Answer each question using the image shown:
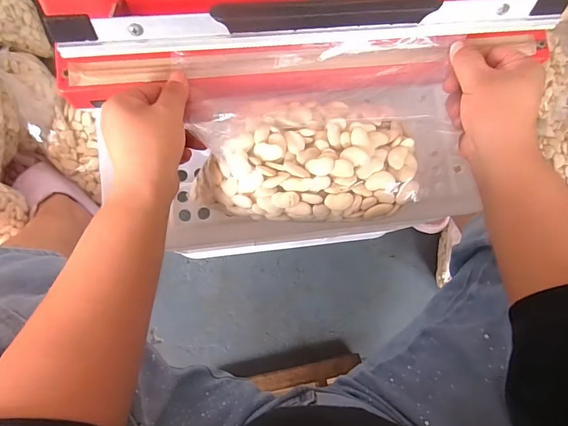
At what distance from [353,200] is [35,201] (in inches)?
20.18

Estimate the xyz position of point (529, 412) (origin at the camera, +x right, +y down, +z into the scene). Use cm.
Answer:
(17.2, 14.0, 25.9)

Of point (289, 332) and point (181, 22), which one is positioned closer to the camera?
point (181, 22)

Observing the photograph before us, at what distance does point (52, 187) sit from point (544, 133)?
2.716 feet

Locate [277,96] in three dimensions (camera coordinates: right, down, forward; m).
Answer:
(-0.006, -0.099, 0.315)

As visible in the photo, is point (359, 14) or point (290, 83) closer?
point (359, 14)

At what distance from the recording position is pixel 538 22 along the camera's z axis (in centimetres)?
31.5

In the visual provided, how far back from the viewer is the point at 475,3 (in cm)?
29.9

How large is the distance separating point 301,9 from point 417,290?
55.5 cm

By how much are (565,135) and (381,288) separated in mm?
409

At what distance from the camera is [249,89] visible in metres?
0.315

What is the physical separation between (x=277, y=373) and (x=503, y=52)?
1.784 ft

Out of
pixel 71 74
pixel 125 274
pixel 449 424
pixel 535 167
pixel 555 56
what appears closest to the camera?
pixel 125 274

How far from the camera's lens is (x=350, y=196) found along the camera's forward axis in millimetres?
298

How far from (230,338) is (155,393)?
0.334 m

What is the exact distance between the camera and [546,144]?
636 millimetres

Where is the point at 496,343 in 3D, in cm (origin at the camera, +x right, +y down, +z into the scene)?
(19.2, 11.9, 33.4)

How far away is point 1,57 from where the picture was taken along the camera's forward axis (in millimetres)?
595

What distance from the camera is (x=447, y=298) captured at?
1.417 feet

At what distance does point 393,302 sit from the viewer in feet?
2.241

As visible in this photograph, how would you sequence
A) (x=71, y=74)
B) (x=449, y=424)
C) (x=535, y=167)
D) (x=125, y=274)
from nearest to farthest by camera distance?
(x=125, y=274) → (x=535, y=167) → (x=71, y=74) → (x=449, y=424)

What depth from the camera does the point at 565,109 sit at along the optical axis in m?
0.636

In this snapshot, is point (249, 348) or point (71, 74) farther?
point (249, 348)
